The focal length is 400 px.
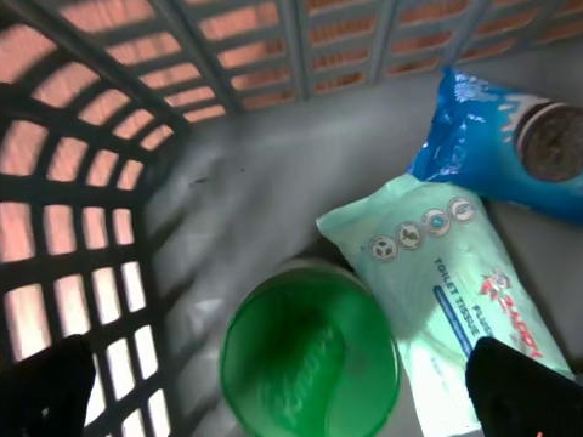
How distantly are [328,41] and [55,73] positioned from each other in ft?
0.325

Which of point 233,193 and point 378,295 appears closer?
point 378,295

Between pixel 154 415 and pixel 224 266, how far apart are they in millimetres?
85

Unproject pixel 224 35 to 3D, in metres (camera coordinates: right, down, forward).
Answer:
(-0.023, -0.063, 0.135)

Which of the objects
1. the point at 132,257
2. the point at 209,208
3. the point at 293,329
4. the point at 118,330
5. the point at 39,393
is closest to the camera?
the point at 39,393

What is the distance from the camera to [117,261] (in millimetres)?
193

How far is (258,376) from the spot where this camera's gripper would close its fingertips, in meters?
0.048

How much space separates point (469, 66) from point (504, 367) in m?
0.172

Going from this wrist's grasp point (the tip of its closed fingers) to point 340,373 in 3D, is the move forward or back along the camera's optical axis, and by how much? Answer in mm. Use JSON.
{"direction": "forward", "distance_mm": 43}

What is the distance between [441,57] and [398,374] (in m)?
0.146

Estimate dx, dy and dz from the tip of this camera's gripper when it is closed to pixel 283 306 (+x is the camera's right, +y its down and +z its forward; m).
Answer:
(0.001, -0.002, 0.046)

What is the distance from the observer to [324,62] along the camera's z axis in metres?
0.172

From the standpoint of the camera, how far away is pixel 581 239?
0.694 ft

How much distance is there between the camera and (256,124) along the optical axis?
219mm

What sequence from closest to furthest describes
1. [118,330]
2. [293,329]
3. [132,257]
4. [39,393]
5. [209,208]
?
[39,393], [293,329], [118,330], [132,257], [209,208]

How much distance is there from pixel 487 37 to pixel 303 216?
0.124 m

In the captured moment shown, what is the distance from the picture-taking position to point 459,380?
19.2 centimetres

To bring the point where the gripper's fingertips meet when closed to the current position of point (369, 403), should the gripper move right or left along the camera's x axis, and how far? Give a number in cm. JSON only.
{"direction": "right", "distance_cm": 3.2}

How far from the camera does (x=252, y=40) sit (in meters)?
0.142

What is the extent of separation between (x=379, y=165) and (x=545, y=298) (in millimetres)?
113

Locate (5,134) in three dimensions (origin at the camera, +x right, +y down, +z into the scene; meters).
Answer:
(-0.095, -0.028, 0.126)

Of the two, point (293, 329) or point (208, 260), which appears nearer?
point (293, 329)

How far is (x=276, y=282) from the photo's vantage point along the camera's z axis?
14.5 centimetres

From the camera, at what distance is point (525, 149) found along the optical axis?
0.191 metres

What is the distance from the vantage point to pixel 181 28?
0.124 m

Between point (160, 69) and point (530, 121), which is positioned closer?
point (160, 69)

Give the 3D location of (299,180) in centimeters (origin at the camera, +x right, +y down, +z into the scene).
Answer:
(0.4, -2.2, 22.3)
